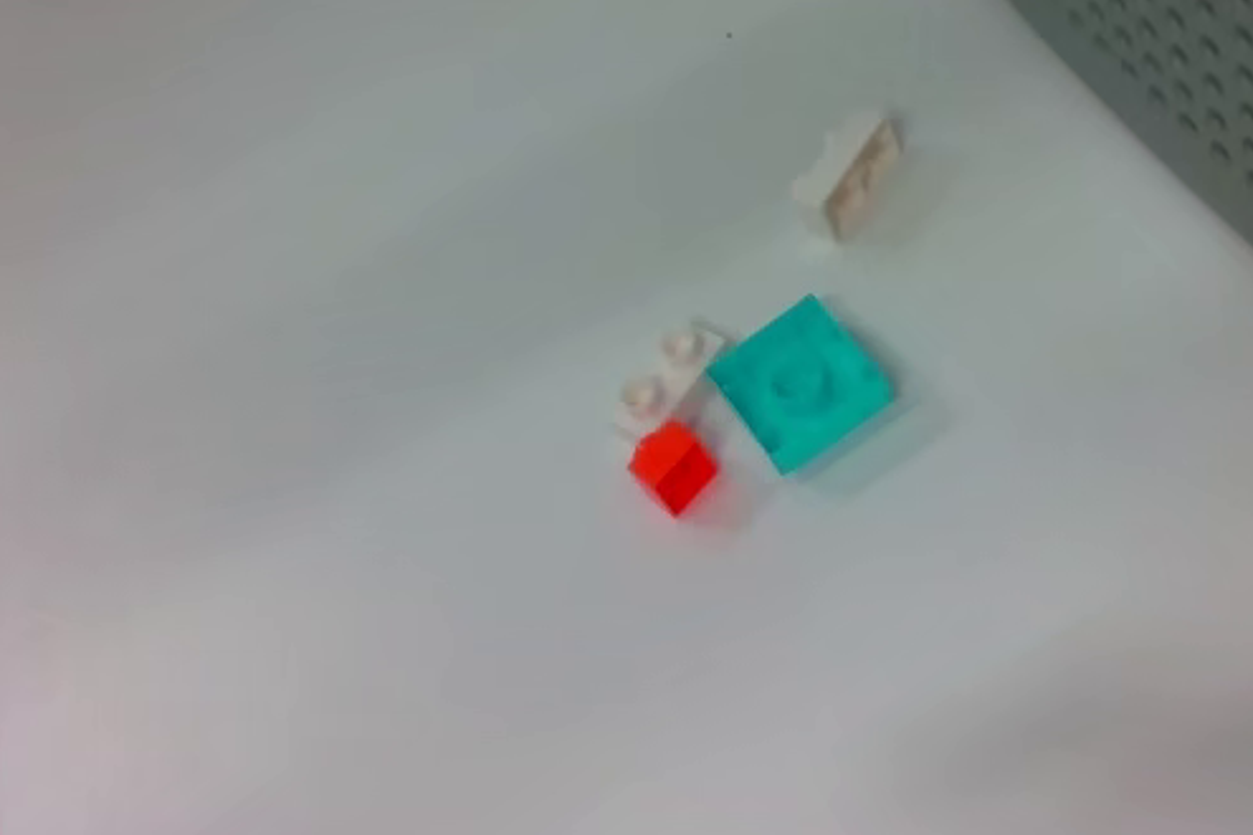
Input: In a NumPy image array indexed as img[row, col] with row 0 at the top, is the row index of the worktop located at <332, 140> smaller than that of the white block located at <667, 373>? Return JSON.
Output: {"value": "yes"}
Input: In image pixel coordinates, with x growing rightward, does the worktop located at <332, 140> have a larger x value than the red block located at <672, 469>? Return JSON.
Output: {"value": "no"}
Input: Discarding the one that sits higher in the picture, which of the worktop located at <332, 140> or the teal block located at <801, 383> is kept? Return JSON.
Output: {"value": "the teal block"}
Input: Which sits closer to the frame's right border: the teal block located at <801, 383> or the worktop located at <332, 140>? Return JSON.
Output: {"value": "the teal block"}
